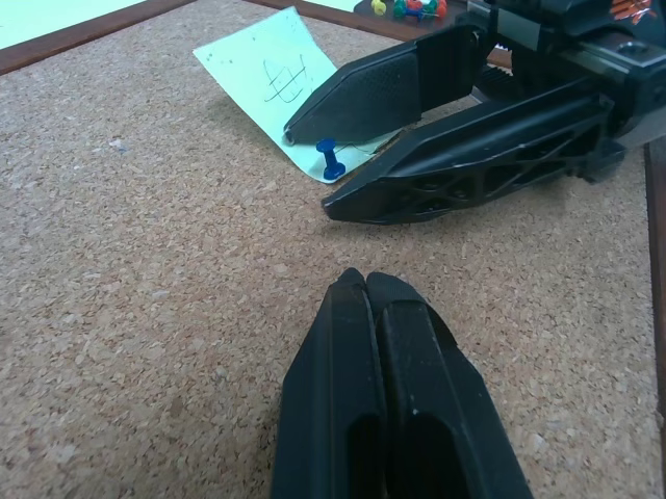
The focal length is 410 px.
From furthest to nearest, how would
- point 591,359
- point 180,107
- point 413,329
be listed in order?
1. point 180,107
2. point 591,359
3. point 413,329

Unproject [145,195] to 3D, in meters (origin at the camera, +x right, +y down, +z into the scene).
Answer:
(-0.059, -0.019, 0.128)

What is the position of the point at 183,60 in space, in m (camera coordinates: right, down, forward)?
(-0.071, -0.093, 0.193)

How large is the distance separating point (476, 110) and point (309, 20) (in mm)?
178

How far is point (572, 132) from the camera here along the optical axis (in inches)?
4.03

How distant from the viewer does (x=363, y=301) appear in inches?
3.28

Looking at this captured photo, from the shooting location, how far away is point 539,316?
108 mm

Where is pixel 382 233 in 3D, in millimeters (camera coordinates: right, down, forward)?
(15, -7, 124)

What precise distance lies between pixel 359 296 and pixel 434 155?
42 millimetres

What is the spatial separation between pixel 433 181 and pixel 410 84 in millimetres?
57

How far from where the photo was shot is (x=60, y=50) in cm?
19.1

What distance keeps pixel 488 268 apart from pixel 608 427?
4.7cm

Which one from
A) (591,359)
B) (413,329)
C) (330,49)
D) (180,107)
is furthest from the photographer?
(330,49)

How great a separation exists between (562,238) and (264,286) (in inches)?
3.69

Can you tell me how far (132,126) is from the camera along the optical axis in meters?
0.154

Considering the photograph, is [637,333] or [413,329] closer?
[413,329]

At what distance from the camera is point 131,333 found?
0.096m

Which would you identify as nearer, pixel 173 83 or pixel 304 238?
pixel 304 238

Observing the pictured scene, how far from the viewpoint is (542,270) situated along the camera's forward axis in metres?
0.119

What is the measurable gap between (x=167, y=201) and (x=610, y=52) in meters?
0.128

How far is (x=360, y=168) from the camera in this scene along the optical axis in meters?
0.146

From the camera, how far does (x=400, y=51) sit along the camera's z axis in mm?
137

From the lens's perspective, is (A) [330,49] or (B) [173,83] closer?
(B) [173,83]
